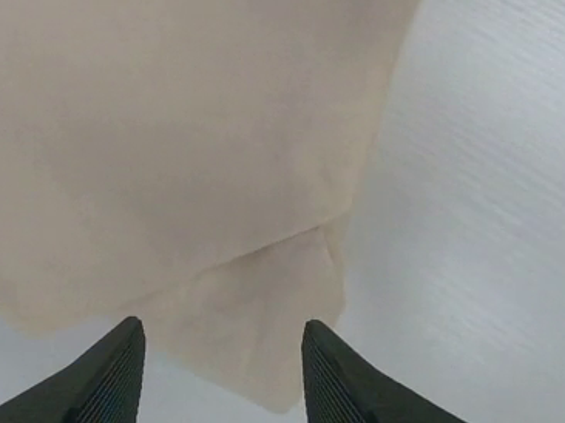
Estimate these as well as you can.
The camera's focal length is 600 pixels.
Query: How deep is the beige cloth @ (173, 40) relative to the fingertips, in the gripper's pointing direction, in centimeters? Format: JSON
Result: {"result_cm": 20.6}
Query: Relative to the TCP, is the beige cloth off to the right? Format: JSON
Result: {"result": false}
